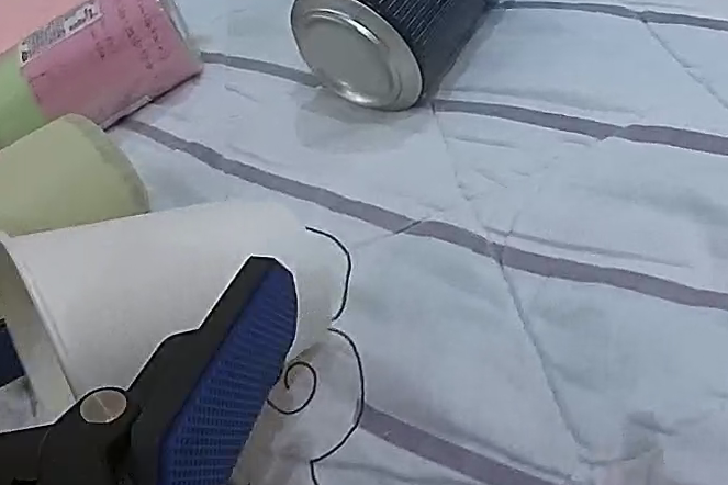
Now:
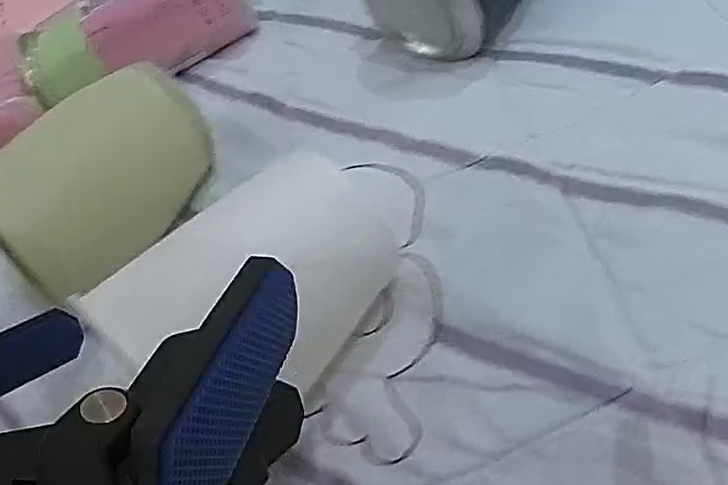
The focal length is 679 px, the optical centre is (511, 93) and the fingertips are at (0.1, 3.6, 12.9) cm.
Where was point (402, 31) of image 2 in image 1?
[338, 80]
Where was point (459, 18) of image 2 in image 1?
[395, 67]
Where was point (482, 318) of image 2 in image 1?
[409, 402]
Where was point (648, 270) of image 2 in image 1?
[586, 353]
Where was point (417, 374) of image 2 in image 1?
[340, 460]
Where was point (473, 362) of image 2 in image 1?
[398, 450]
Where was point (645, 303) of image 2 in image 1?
[581, 391]
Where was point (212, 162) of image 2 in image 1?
[145, 217]
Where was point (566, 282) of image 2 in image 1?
[498, 365]
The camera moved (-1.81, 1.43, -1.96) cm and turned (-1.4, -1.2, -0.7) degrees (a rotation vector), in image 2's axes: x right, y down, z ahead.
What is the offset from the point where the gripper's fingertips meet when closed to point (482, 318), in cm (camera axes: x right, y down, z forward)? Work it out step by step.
In image 1: (409, 402)
Lens distortion: too large to triangulate
Estimated depth: about 20.1 cm
Right of the camera: about -0.9 cm
Down from the camera: about 6.9 cm
From the fingertips = (right, down, depth) - fingertips = (-0.9, 6.9, 20.1) - (0.1, 3.6, 12.9) = (-1.0, 3.3, 7.2) cm
Between the fingers? no
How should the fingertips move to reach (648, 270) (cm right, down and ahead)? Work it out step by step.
In image 1: (586, 353)
Lens distortion: too large to triangulate
Estimated depth: about 19.9 cm
Right of the camera: about 4.2 cm
Down from the camera: about 5.4 cm
From the fingertips = (right, down, depth) - fingertips = (4.2, 5.4, 19.9) - (0.1, 3.6, 12.9) = (4.1, 1.8, 7.0) cm
Between the fingers? no
